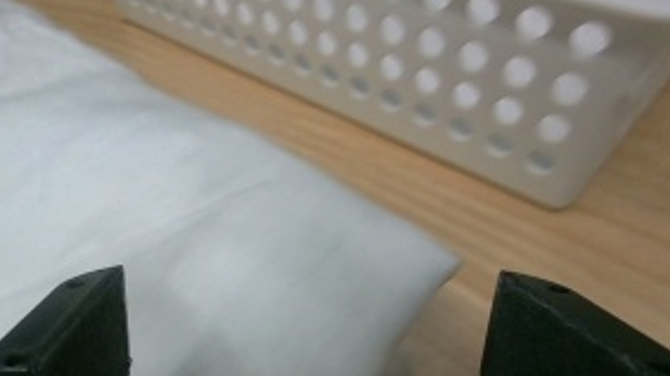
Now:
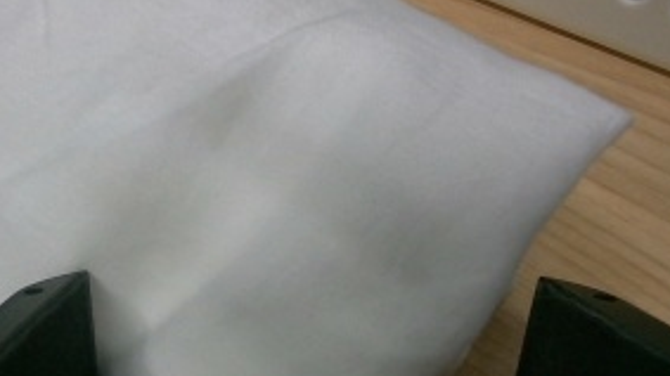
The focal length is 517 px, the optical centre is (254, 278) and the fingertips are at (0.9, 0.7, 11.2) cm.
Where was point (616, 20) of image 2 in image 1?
[490, 166]
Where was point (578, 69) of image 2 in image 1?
[469, 199]
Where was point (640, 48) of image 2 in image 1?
[512, 186]
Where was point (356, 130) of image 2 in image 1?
[274, 268]
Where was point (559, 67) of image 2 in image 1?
[454, 198]
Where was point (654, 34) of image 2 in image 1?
[518, 178]
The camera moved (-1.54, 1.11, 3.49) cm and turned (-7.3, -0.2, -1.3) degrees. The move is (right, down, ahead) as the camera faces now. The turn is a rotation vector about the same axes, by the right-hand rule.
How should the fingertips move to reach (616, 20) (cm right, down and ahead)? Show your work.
Same point in image 1: (490, 166)
Lens distortion: small
Corrected for the turn = (490, 166) rotated by (7.3, 0.2, 1.3) degrees = (504, 100)
Parallax in x = 504 - 616 = -112 px
Pixels from centre = 504 - 254 = 250 px
Depth = (focal length * move right - pixels from centre * move ahead) / parallax = (517 * (-1.54) - 250 * 3.49) / (-112) = (-796.18 - 872.5) / (-112) = -1668.68 / (-112) = 14.9 cm
Right of the camera: about 10.6 cm
Down from the camera: about -7.6 cm
Offset = (right, down, depth) - fingertips = (10.6, -7.6, 14.9) - (0.9, 0.7, 11.2) = (9.7, -8.3, 3.7) cm
Would the fingertips close on that exact spot? no
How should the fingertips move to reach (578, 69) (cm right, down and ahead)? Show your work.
Same point in image 1: (469, 199)
Lens distortion: small
Corrected for the turn = (469, 199) rotated by (7.3, 0.2, 1.3) degrees = (480, 135)
Parallax in x = 480 - 578 = -98 px
Pixels from centre = 480 - 254 = 226 px
Depth = (focal length * move right - pixels from centre * move ahead) / parallax = (517 * (-1.54) - 226 * 3.49) / (-98) = (-796.18 - 788.74) / (-98) = -1584.92 / (-98) = 16.2 cm
Right of the camera = (x - centre x) * depth / focal length = (578 - 254) * 16.2 / 517 = 10.2 cm
Down from the camera = (y - centre y) * depth / focal length = (69 - 278) * 16.2 / 517 = -6.5 cm
Offset = (right, down, depth) - fingertips = (10.2, -6.5, 16.2) - (0.9, 0.7, 11.2) = (9.3, -7.2, 5.0) cm
Would the fingertips close on that exact spot? no
